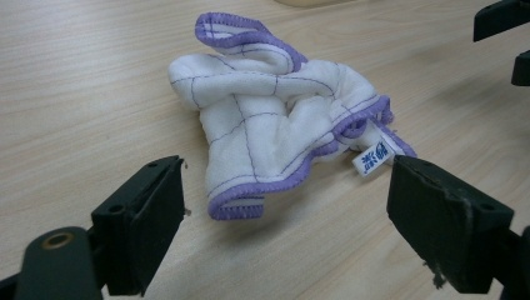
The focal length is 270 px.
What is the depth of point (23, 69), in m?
0.176
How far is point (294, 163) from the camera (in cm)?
13.0
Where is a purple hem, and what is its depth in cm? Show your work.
Pixel: (260, 36)
Opposite edges: (196, 22), (299, 52)
Size in the image = √((299 - 196)² + (52 - 22)²) = 107 px
True size ≈ 6.4 cm
Depth = focal length × true size / size in the image = 270 × 6.4 / 107 = 16.1 cm
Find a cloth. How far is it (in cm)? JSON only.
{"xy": [293, 109], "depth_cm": 14.8}
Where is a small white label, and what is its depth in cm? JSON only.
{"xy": [378, 153], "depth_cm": 16.8}
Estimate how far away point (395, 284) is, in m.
0.134
